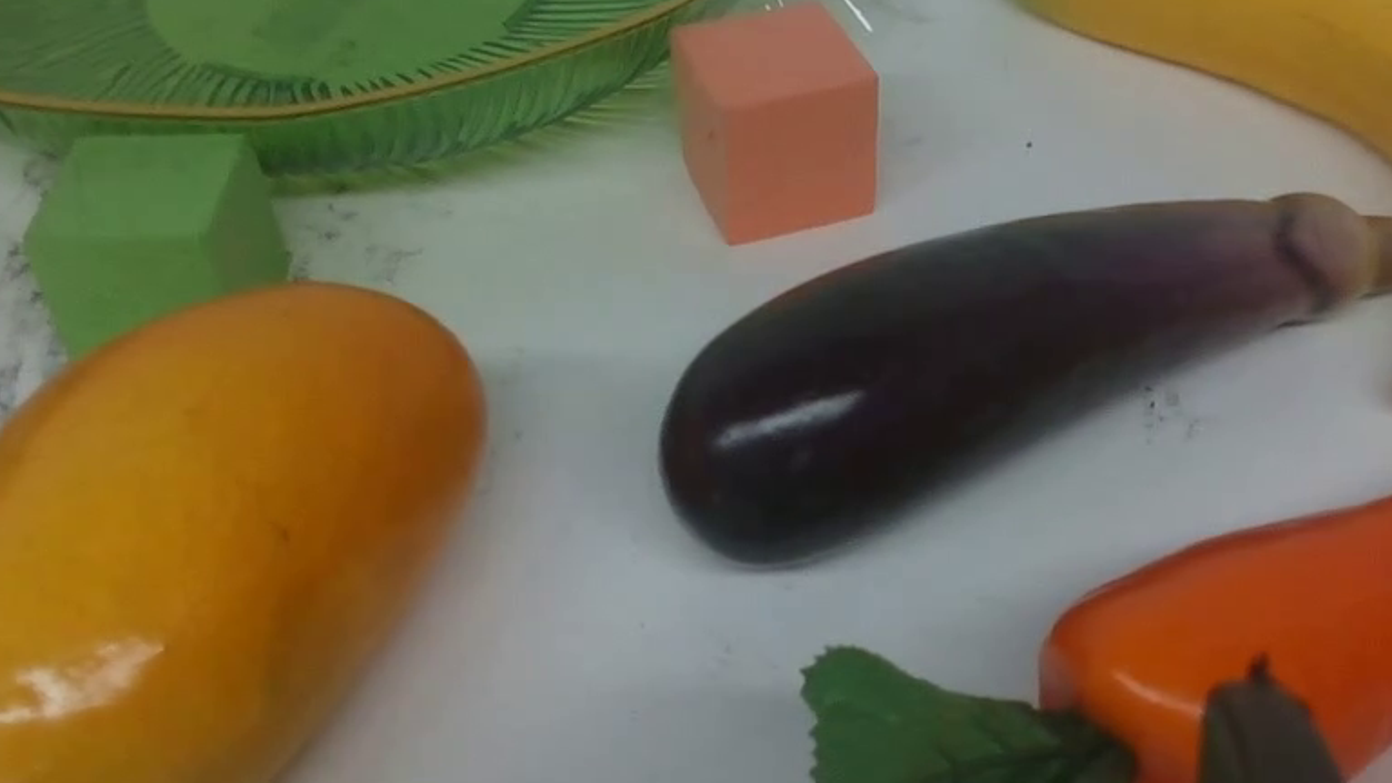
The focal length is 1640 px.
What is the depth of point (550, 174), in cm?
37.8
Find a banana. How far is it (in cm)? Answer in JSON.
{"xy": [1269, 0], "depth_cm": 36.9}
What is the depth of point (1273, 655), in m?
0.226
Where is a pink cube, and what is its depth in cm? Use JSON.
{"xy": [778, 82], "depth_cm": 33.4}
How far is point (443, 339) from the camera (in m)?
0.284
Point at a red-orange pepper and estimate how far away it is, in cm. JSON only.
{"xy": [1382, 589], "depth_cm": 23.9}
